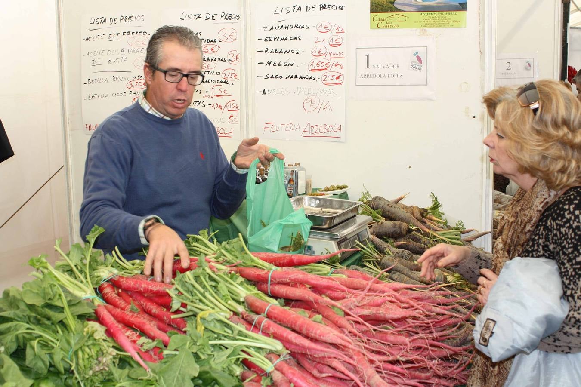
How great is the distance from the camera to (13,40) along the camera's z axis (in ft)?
16.9

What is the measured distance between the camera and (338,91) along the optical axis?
3.86 metres

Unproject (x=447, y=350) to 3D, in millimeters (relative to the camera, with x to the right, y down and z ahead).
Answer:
(549, 551, 1688)

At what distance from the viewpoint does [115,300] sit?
1.65 m

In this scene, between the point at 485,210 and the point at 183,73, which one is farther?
the point at 485,210

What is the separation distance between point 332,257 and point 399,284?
498 millimetres

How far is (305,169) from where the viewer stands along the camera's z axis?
3.86 meters

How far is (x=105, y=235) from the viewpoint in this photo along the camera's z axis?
1.95m

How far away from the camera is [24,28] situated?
5.29 meters

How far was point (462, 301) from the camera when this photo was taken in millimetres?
2074

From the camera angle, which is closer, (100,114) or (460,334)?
(460,334)

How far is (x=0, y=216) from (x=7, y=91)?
4.39 ft

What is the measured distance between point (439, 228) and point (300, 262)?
1.93 metres

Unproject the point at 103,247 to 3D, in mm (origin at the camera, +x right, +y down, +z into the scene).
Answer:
(-817, 234, 2105)

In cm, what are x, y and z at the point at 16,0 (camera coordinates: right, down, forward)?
(-295, -209, 520)

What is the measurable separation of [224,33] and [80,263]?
9.33ft

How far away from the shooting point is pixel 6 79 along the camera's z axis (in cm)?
510

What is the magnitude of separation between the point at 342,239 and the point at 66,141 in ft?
10.9

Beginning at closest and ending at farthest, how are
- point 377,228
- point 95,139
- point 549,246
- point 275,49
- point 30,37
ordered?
point 549,246 → point 95,139 → point 377,228 → point 275,49 → point 30,37

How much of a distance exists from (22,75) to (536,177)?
538 centimetres

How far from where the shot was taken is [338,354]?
4.58ft

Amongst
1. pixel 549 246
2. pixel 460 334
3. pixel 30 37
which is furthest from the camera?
pixel 30 37
